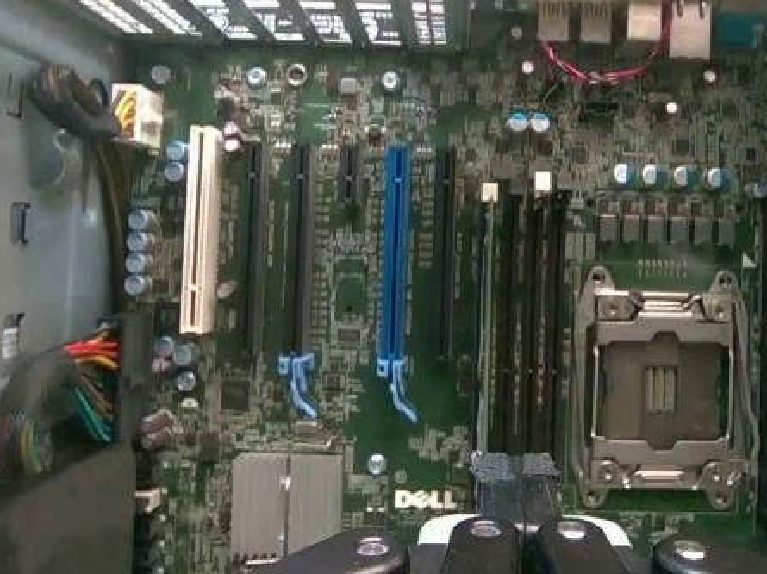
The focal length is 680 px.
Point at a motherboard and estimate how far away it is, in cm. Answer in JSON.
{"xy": [414, 266], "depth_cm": 29.8}
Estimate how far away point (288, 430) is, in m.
0.293
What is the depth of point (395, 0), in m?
0.239
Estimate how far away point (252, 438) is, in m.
0.292
